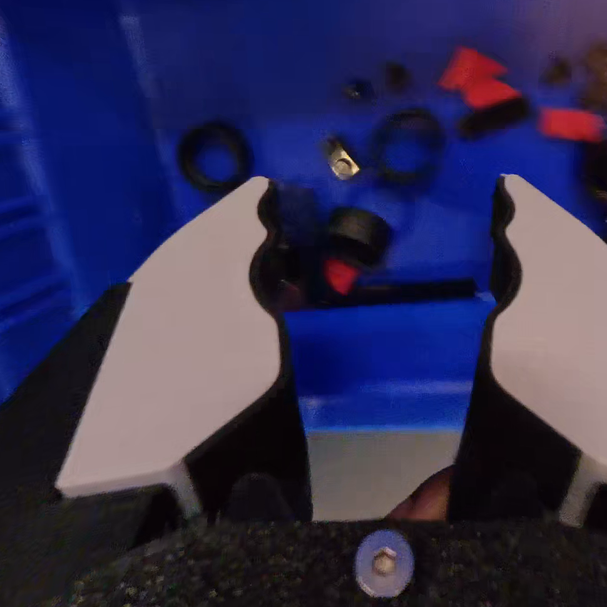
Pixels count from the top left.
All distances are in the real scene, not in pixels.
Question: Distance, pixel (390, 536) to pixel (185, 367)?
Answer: Around 0.040 m

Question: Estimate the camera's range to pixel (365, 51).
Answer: Around 0.151 m

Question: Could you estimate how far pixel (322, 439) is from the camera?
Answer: Around 0.230 m

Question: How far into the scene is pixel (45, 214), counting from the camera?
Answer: Around 0.157 m

